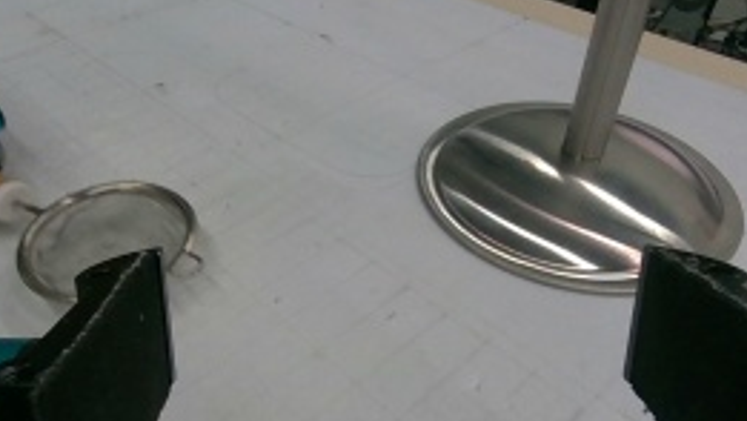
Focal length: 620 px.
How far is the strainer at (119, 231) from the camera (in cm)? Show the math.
Actual size ~ 7.2 cm
Endpoints: (19, 262), (191, 209)
Apparent size = sqrt((191 - 19)**2 + (262 - 209)**2) = 180 px
Distance from the camera = focal length * actual size / apparent size = 620 * 7.2 / 180 = 24.8 cm
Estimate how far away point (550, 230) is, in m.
0.266
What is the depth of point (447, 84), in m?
0.373
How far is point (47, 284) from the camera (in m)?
0.243
